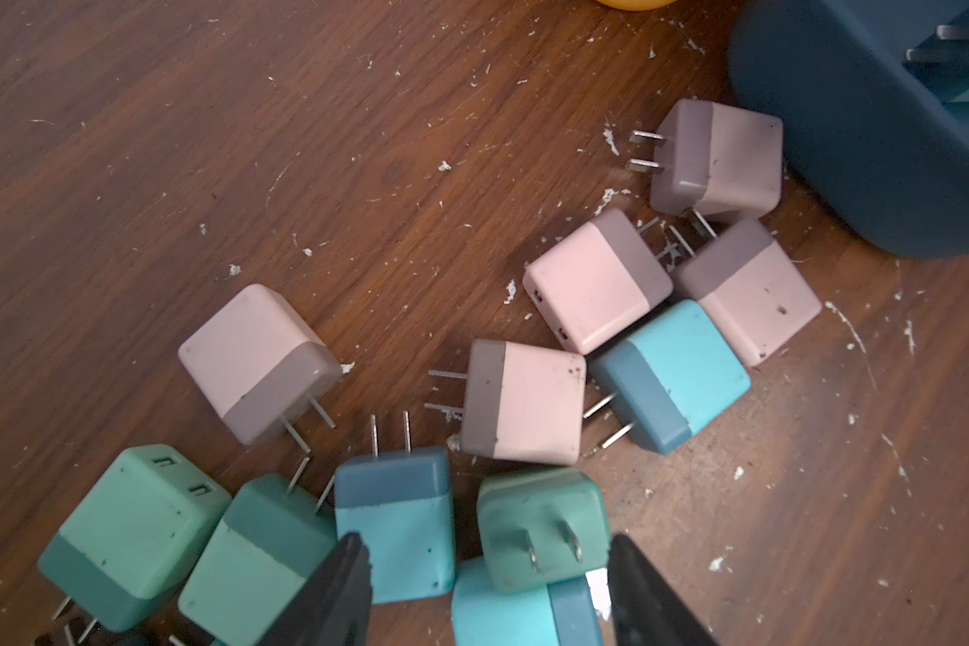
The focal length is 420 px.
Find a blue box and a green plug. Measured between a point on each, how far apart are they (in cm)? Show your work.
Blue box: pixel (390, 488), depth: about 15.0 cm
Green plug: pixel (540, 509), depth: about 13.5 cm
Offset across the image: about 5.1 cm
Depth offset = 15.0 - 13.5 = 1.5 cm
Distance = sqrt(offset across the image^2 + depth offset^2) = sqrt(5.1^2 + 1.5^2) = 5.3 cm
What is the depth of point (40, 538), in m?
0.170
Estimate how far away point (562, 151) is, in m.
0.202
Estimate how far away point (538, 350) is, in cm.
16.0
